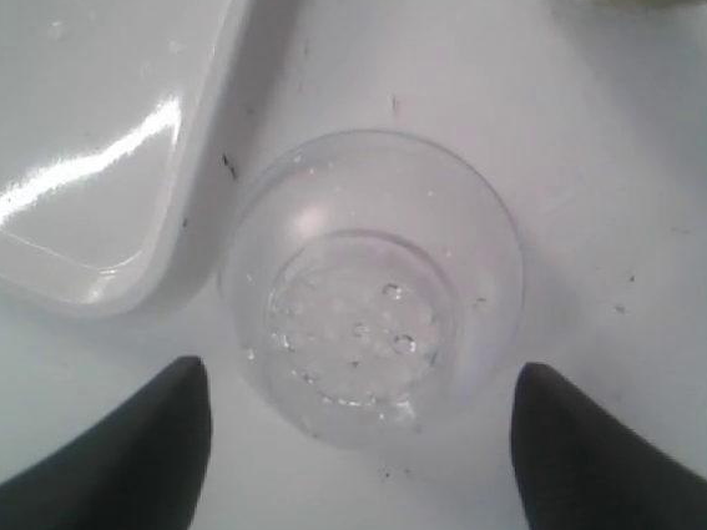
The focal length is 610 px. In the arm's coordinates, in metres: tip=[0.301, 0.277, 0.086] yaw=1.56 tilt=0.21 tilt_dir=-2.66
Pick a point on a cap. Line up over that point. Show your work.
Cap: pixel (374, 287)
Spot straight below the gripper: (378, 335)
Offset right in the image: about -0.001 m
Offset up in the image: about 0.014 m
Image right, in the arm's axes = (cos(yaw), sin(yaw)) = (cos(1.56), sin(1.56)) = (0.011, 1.000)
Image up, in the arm's axes = (-sin(yaw), cos(yaw)) = (-1.000, 0.011)
Move = offset right * image right + offset up * image up = -0.001 * (0.011, 1.000) + 0.014 * (-1.000, 0.011) = (-0.014, -0.001) m
Goal = tip + move = (0.301, 0.277) + (-0.014, -0.001) = (0.287, 0.276) m
Distance to move = sqrt((-0.014)^2 + (-0.001)^2) = 0.014 m
Lined up before moving (within 0.02 m)? 0.014 < 0.02, so yes
